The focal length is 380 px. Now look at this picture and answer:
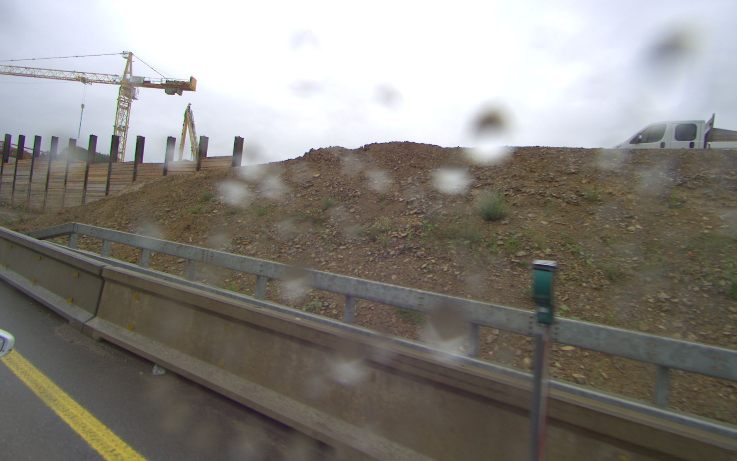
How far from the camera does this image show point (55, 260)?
5.39 m

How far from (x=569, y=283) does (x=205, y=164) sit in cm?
2117

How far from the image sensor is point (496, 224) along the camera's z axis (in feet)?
28.8

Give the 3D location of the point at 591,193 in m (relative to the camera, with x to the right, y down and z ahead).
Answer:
(5.20, -1.08, 8.91)

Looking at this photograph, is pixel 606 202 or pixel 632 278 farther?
pixel 606 202

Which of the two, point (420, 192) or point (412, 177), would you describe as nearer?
point (420, 192)

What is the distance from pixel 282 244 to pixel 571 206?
278 inches

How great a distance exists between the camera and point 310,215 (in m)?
10.8

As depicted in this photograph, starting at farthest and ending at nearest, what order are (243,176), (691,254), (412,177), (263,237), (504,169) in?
1. (243,176)
2. (412,177)
3. (504,169)
4. (263,237)
5. (691,254)

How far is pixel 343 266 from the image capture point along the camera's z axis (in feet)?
27.3

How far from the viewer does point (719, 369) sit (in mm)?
5458

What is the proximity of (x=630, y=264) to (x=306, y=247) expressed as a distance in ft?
22.3

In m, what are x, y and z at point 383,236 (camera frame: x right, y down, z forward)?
(0.31, -0.11, 9.15)

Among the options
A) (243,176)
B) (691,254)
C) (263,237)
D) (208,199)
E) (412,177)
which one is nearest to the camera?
(691,254)

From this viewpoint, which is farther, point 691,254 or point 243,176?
point 243,176

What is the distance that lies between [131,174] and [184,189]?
1395 centimetres

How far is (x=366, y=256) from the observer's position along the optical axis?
8.55 meters

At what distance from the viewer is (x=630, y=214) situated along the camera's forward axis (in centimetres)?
818

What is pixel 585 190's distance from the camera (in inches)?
360

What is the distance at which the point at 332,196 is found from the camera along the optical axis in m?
11.9

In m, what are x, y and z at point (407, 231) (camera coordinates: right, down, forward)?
(0.83, -0.21, 8.52)

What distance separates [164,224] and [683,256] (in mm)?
13839

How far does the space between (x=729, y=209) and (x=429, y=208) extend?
247 inches
